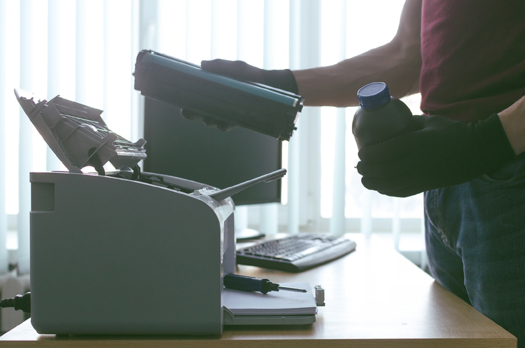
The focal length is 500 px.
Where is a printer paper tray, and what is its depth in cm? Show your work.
Pixel: (265, 318)
Opposite edges: (222, 318), (315, 319)
Size in the image = sqrt((315 - 222)^2 + (319 - 318)^2) = 93 px
Actual size: about 11.4 cm
Depth = focal length * actual size / size in the image = 500 * 11.4 / 93 = 61.3 cm
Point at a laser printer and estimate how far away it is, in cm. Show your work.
Pixel: (126, 237)
Opposite edges: (14, 92), (220, 331)
Size in the image = sqrt((220 - 14)^2 + (331 - 92)^2) = 316 px
Actual size: about 36.8 cm
Depth = focal length * actual size / size in the image = 500 * 36.8 / 316 = 58.2 cm
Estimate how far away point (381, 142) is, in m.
0.65
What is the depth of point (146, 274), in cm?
58.0
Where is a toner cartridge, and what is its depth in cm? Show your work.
Pixel: (216, 95)
Opposite edges: (135, 69), (295, 119)
Size in the image = sqrt((295 - 135)^2 + (119 - 69)^2) = 168 px
Actual size: about 25.0 cm
Depth = focal length * actual size / size in the image = 500 * 25.0 / 168 = 74.4 cm
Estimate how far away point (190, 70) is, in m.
0.74
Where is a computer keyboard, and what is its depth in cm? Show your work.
Pixel: (295, 251)
Opposite edges: (236, 258), (354, 245)
Size in the image = sqrt((354 - 236)^2 + (258 - 245)^2) = 119 px
Actual size: about 24.3 cm
Depth = focal length * actual size / size in the image = 500 * 24.3 / 119 = 102.1 cm
